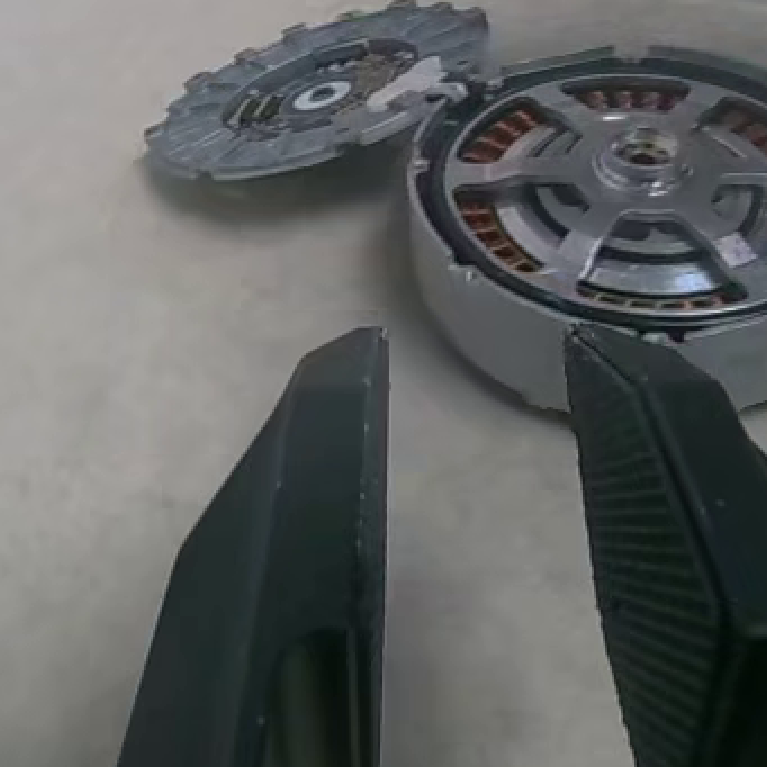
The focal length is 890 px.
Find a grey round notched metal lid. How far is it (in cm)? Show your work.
Position in the image: (340, 84)
Endpoints: (150, 146), (487, 34)
Size in the image = √((487 - 150)² + (146 - 34)²) = 355 px
Physical size ≈ 8.6 cm
Distance from the camera = focal length · physical size / size in the image = 890 · 8.6 / 355 = 21.6 cm
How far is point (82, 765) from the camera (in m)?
0.123
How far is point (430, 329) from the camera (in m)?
0.178
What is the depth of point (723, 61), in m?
0.190
